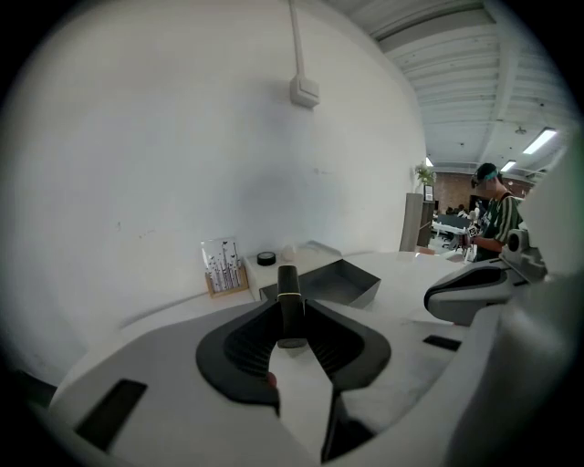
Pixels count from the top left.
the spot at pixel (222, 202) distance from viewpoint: 31.1 cm
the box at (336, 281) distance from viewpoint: 35.5 cm
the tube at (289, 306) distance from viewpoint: 10.2 cm
